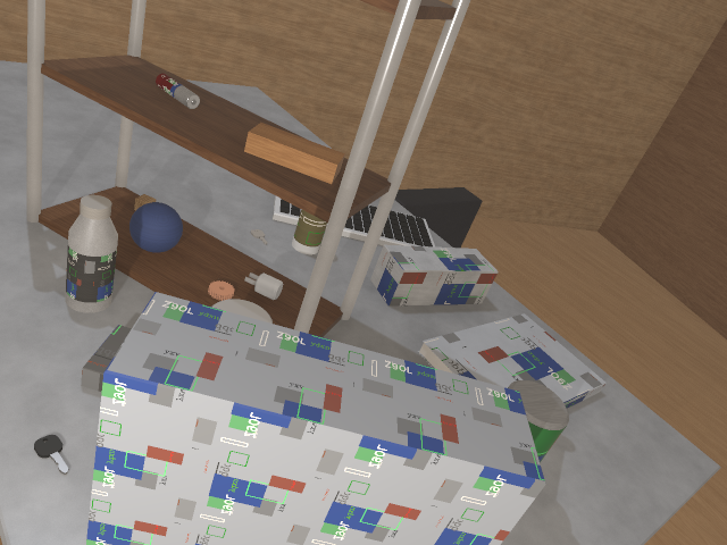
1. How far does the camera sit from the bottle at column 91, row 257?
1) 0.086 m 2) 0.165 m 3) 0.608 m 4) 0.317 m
3) 0.608 m
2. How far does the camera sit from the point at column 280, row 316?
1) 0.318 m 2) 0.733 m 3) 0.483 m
2) 0.733 m
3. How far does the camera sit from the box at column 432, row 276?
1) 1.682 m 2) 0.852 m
2) 0.852 m
